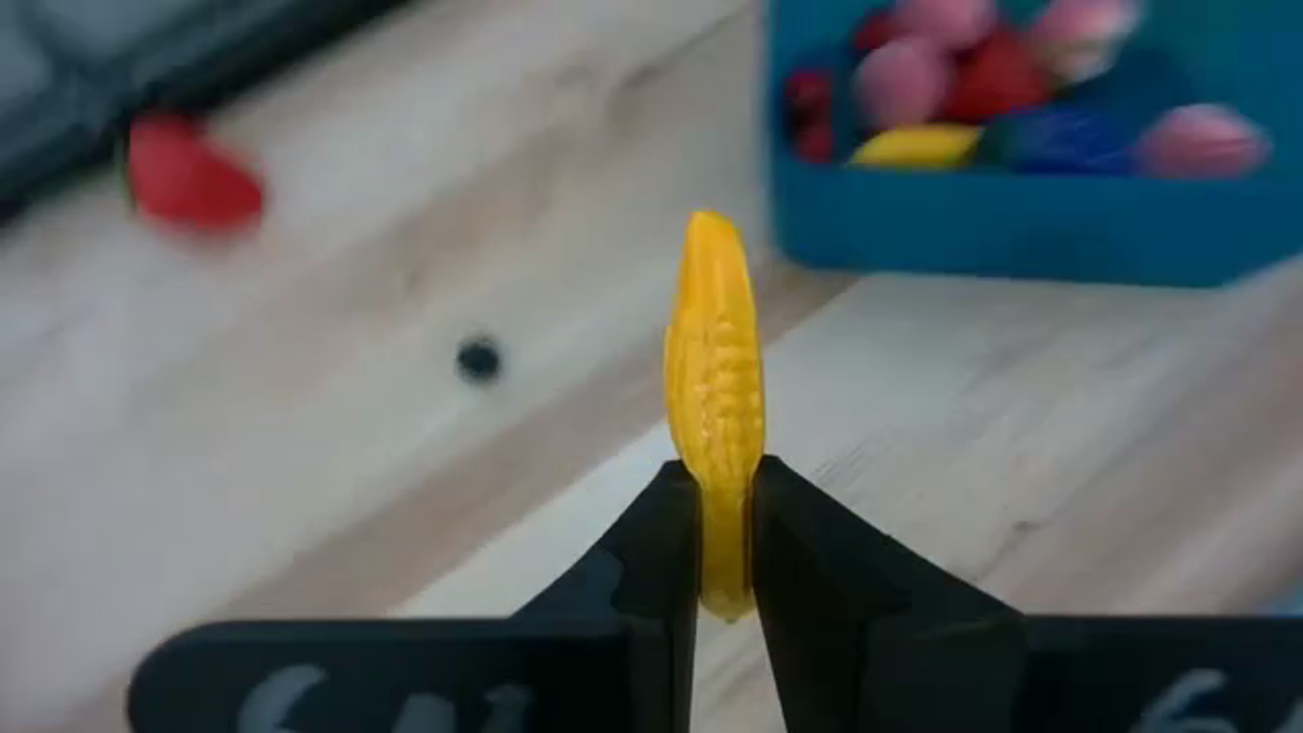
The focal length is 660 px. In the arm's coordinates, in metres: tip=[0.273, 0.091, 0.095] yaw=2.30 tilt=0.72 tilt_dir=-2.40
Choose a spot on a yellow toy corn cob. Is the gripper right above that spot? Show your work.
Yellow toy corn cob: at (715, 393)
Going straight down, the gripper lands at: (719, 488)
Error right in the picture ≈ -0.001 m
Error up in the picture ≈ 0.012 m
Picture right, in the arm's axes = (cos(yaw), sin(yaw)) = (cos(2.30), sin(2.30)) = (-0.666, 0.746)
Picture up, in the arm's axes = (-sin(yaw), cos(yaw)) = (-0.746, -0.666)
Move = error right × picture right + error up × picture up = -0.001 × (-0.666, 0.746) + 0.012 × (-0.746, -0.666) = (-0.008, -0.009) m
New position = tip + move = (0.273, 0.091) + (-0.008, -0.009) = (0.265, 0.082) m
Distance to move = √((-0.008)² + (-0.009)²) = 0.012 m
Lined up (within 0.02 m)? 0.012 < 0.02, so yes
